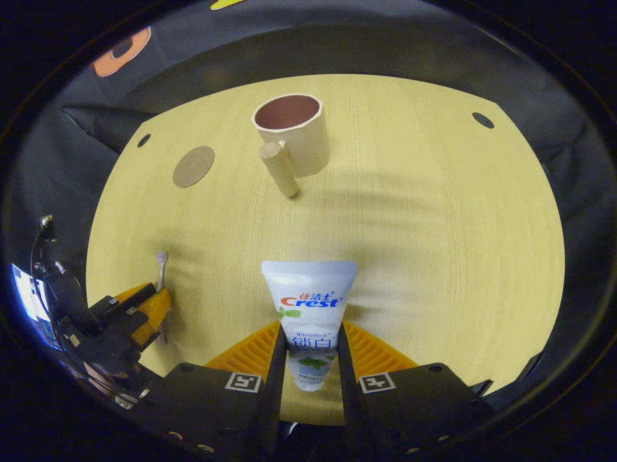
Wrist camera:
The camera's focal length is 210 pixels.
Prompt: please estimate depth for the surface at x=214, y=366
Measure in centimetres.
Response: Around 7.1 cm.

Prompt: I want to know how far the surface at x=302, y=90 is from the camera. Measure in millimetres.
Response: Around 361 mm.

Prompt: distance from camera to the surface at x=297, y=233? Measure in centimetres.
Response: Around 24.1 cm.

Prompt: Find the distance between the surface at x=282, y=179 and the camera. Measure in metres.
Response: Around 0.208 m.

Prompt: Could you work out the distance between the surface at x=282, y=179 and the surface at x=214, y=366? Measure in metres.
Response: Around 0.188 m.

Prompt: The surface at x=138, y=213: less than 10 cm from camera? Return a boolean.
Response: False

